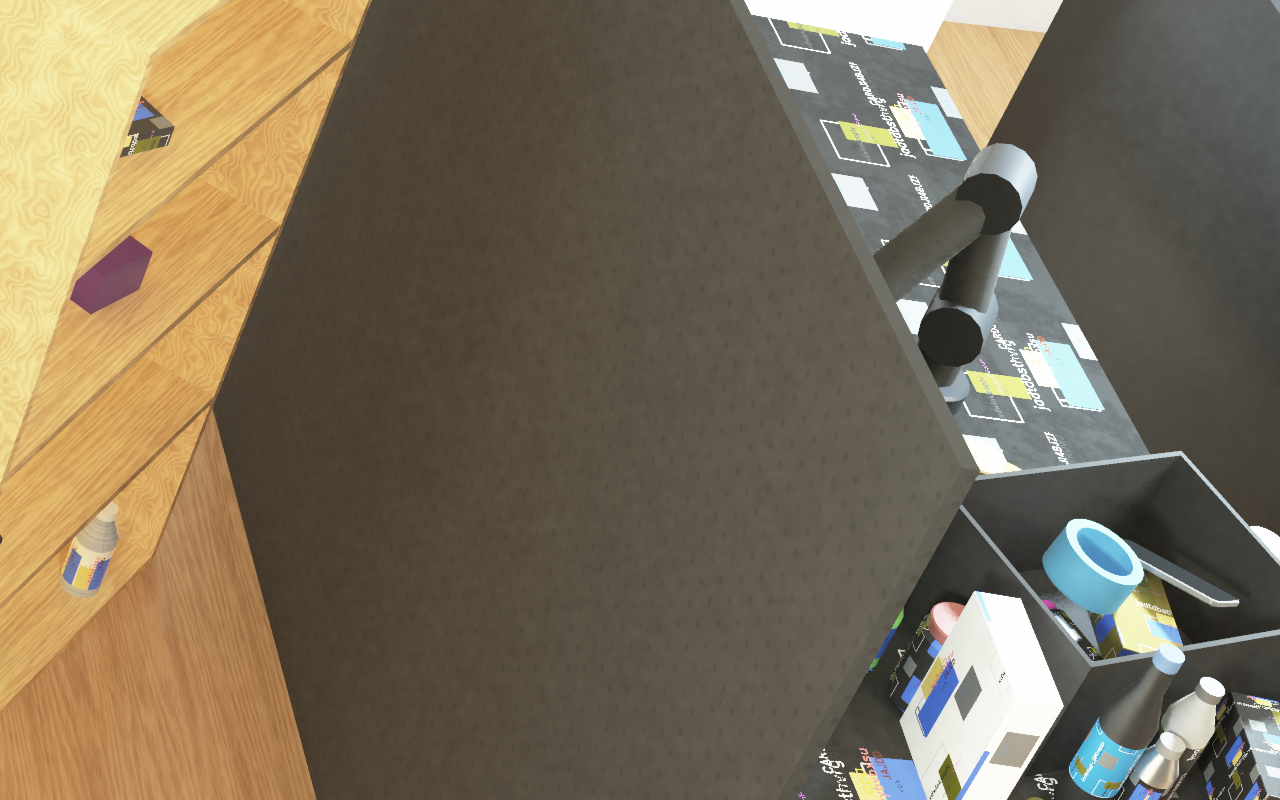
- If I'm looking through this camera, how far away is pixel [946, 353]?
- roughly 4.21 m
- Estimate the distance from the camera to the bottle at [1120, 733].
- roughly 3.67 m
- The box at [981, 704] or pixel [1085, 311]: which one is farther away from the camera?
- pixel [1085, 311]
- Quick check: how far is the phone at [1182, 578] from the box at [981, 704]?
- roughly 0.44 m
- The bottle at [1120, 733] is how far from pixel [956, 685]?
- roughly 0.19 m
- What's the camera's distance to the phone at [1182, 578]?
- roughly 3.92 m
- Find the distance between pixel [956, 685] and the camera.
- roughly 3.65 m
